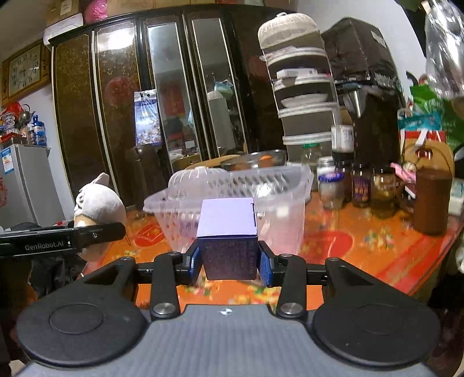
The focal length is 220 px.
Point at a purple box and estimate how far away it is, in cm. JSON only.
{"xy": [228, 232], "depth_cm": 11.7}
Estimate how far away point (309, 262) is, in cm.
31.6
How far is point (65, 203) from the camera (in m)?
1.492
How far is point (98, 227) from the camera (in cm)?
15.8
